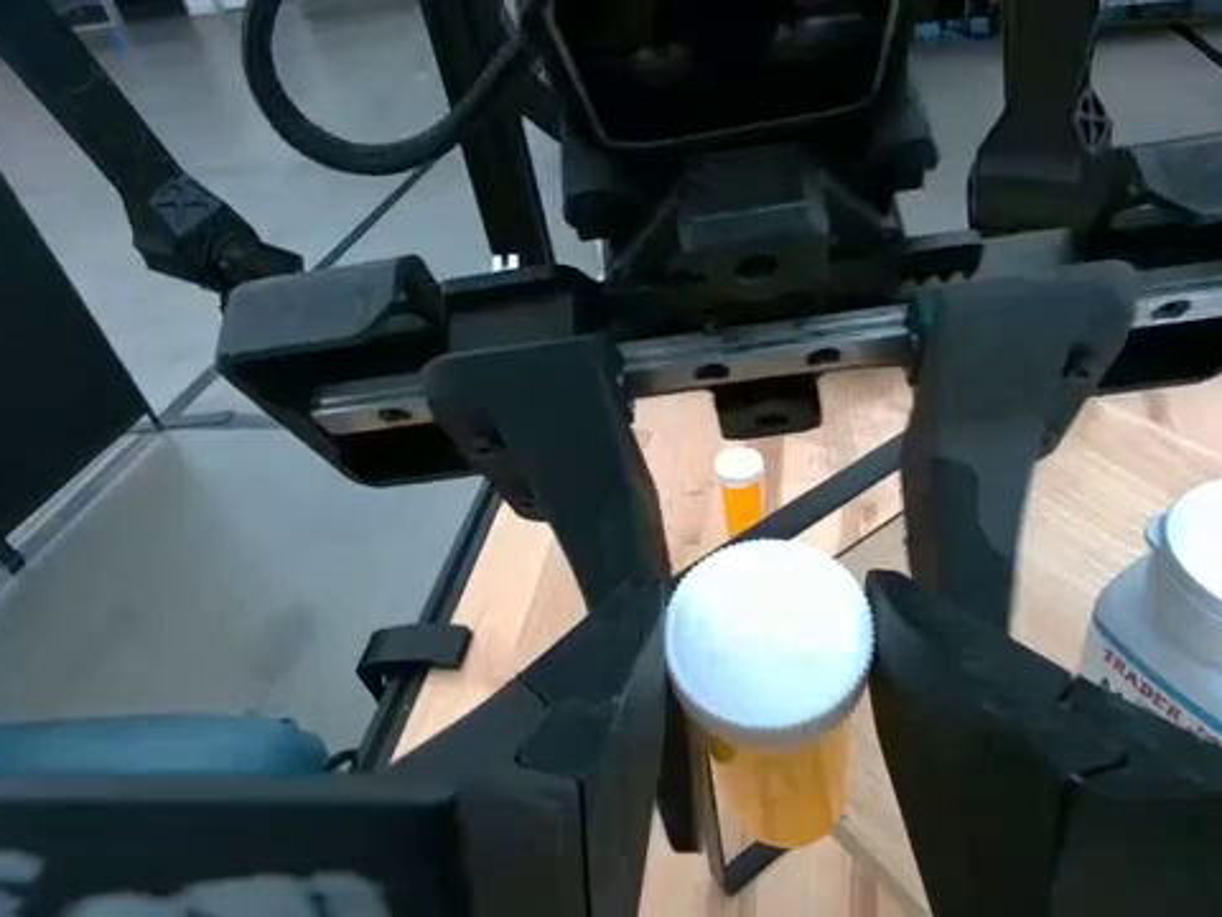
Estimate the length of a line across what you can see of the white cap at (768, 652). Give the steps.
Actual size ≈ 2.5 cm
Endpoints: (768, 541), (768, 745)
Size in pixels = 745 - 541 = 204 px
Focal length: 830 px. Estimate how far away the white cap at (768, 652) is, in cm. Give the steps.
Distance = focal length · actual size / size in pixels = 830 · 2.5 / 204 = 10.2 cm
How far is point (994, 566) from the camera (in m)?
0.119
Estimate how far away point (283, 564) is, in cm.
178.5
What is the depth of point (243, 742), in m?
0.635
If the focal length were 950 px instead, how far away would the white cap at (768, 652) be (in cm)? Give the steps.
Distance = focal length · actual size / size in pixels = 950 · 2.5 / 204 = 11.6 cm
